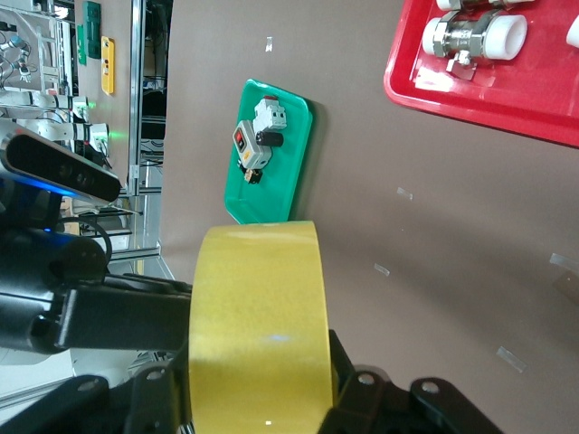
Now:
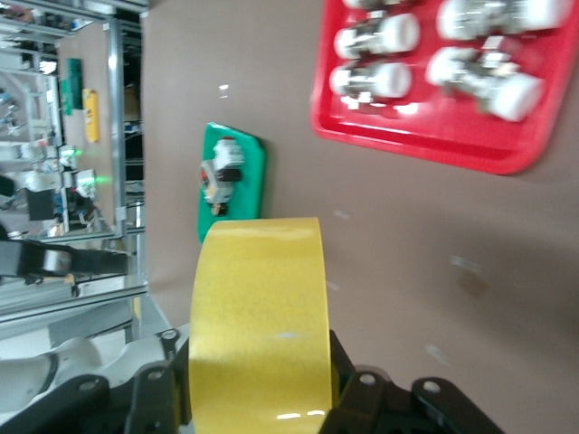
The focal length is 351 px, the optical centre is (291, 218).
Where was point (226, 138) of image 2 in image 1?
[268, 98]
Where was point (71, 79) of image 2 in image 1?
[88, 24]
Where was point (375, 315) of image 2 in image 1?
[434, 307]
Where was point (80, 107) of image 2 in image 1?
[97, 55]
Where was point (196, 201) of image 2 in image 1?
[227, 164]
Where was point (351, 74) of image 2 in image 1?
[448, 28]
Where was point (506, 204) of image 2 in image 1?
out of view
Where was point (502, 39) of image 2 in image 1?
out of view
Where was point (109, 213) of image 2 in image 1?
[123, 171]
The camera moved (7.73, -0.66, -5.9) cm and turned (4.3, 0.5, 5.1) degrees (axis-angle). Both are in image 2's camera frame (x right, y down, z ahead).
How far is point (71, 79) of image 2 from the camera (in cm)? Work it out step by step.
In image 1: (88, 24)
Lens distortion: small
Without the rotation = (88, 24) rotated by (-4.3, -0.5, -5.1) degrees = (76, 74)
Disparity in x = 76 - 71 = 5 px, too small to triangulate
Depth ~ 254.1 cm
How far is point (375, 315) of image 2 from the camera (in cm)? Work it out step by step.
In image 1: (434, 307)
Lens distortion: small
Without the rotation = (434, 307) rotated by (-4.3, -0.5, -5.1) degrees = (442, 322)
Disparity in x = 442 - 375 = 67 px
Pixels from centre = 442 - 291 = 151 px
Depth = (focal length * move right - pixels from centre * move ahead) / disparity = (351 * 7.73 - 151 * (-5.9)) / 67 = (2713.23 - (-890.9)) / 67 = 3604.13 / 67 = 53.8 cm
